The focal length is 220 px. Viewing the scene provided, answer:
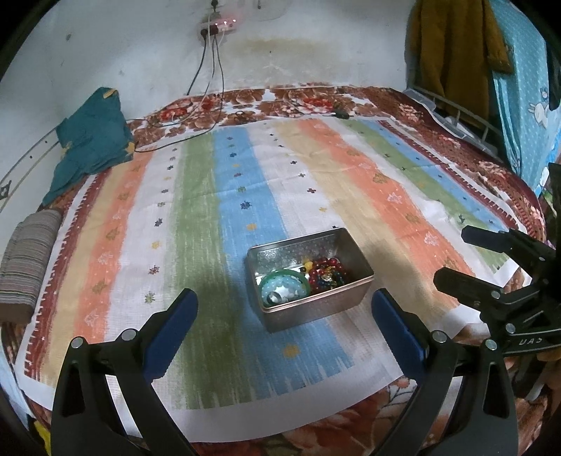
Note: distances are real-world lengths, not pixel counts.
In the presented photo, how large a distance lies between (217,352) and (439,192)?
62.7cm

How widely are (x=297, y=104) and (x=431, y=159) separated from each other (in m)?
0.618

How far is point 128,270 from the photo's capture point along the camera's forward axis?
0.308 metres

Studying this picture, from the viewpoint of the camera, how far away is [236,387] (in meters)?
0.197

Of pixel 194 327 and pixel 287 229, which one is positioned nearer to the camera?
pixel 194 327

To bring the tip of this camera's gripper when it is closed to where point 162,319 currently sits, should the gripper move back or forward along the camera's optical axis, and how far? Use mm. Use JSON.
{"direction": "back", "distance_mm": 53}

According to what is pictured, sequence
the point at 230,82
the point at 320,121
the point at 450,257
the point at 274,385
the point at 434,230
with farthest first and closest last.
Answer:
the point at 230,82
the point at 320,121
the point at 434,230
the point at 450,257
the point at 274,385

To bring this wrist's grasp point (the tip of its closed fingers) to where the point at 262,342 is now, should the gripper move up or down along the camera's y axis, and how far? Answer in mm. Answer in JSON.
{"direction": "down", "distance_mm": 103}

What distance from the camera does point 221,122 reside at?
2.500 feet

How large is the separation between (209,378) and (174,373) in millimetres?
48

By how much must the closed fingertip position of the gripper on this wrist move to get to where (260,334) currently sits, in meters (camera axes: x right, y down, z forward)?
(-0.030, 0.095, 0.121)

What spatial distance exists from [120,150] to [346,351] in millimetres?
935

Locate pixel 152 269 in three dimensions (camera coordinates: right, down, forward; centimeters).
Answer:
(-22.3, 6.3, 31.3)

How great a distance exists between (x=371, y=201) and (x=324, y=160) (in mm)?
184

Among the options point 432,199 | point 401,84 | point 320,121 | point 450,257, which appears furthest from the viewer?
point 401,84

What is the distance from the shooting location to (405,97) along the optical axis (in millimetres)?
948

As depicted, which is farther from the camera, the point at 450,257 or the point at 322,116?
the point at 322,116

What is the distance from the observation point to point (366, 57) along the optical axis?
2.848ft

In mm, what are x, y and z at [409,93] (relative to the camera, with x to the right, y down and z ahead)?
(791, -873, 988)

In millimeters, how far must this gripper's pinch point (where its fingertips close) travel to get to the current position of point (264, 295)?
169

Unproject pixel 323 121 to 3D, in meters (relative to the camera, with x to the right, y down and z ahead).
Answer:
(0.155, -0.440, 0.770)

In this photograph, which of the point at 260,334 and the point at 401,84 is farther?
the point at 401,84

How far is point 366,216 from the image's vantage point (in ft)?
1.334

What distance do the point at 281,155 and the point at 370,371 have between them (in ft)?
1.742

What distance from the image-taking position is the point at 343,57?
862 millimetres

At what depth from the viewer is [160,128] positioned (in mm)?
736

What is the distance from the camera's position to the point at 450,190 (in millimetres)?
490
